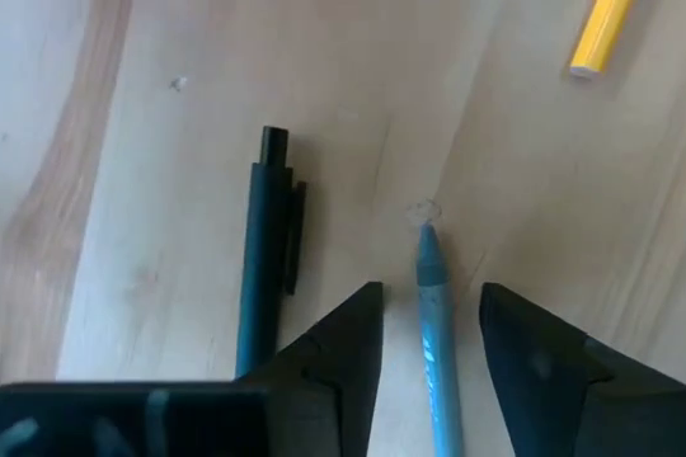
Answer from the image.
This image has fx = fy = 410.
**Question:** With the camera looking straight north, which compass direction, west or east, leads from the yellow pencil at pixel (597, 36) toward the blue pencil at pixel (436, 333)?
**Answer:** West.

**Question:** Scrolling through this picture from its lower end, which of the blue pencil at pixel (436, 333) or the yellow pencil at pixel (597, 36) do you come across first?
**Answer:** The blue pencil.

**Question:** Reading the image from right to left, which do you come to first, the blue pencil at pixel (436, 333) or the yellow pencil at pixel (597, 36)?
**Answer:** The yellow pencil.

